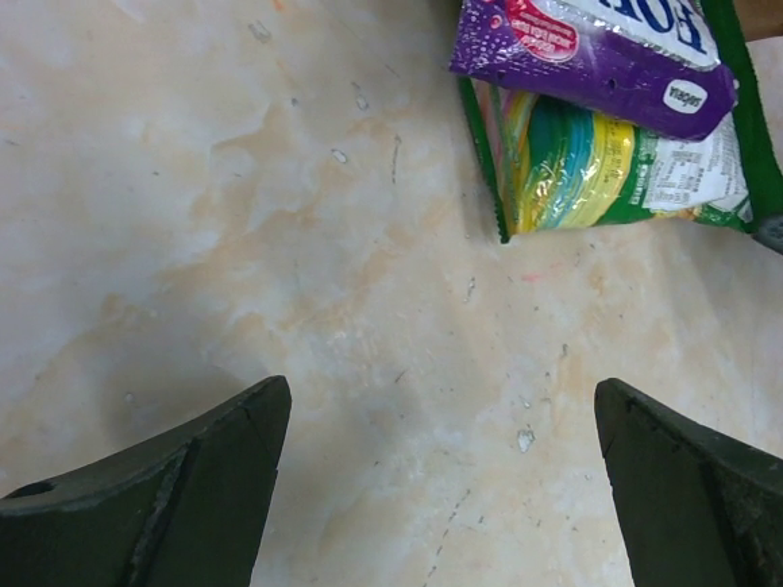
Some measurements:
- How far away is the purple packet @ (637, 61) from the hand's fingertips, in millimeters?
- 128mm
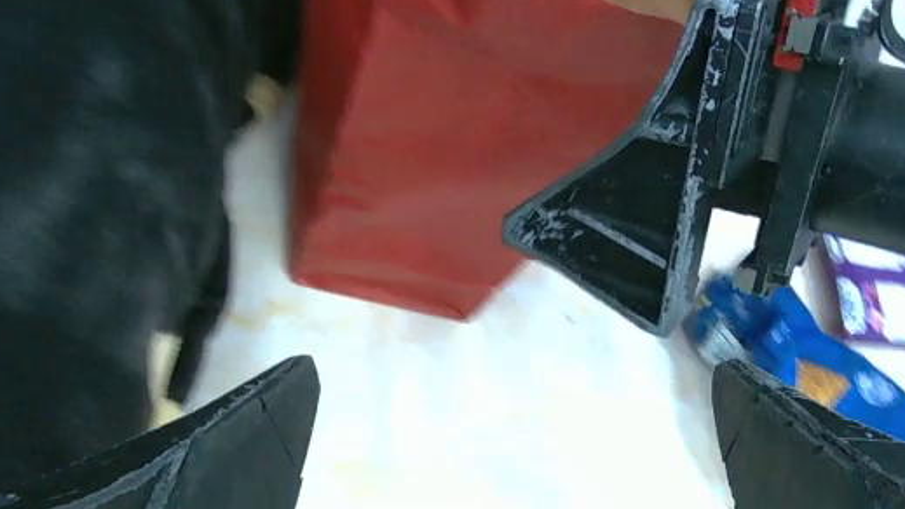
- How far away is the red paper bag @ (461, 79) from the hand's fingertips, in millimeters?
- 140mm
